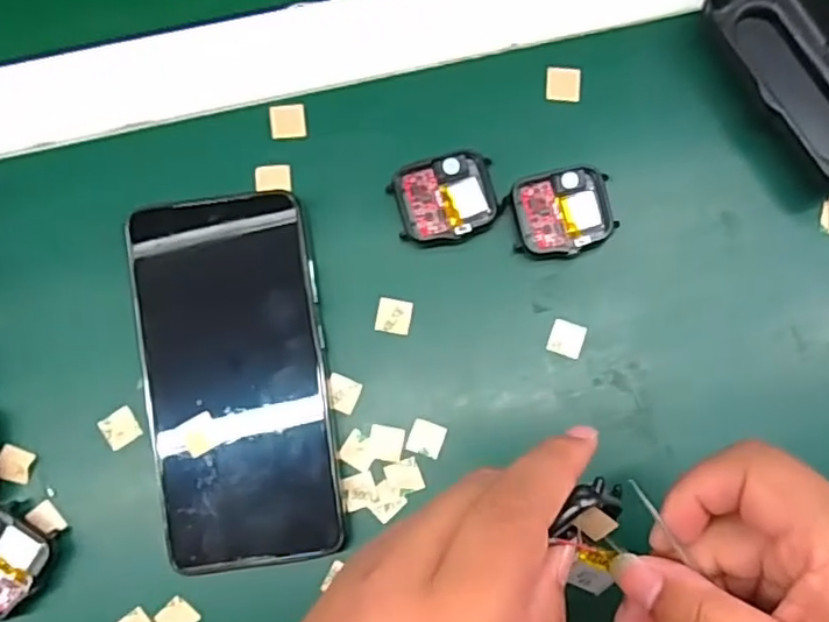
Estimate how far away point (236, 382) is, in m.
0.31
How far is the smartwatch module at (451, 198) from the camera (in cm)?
32.7
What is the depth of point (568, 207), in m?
0.32
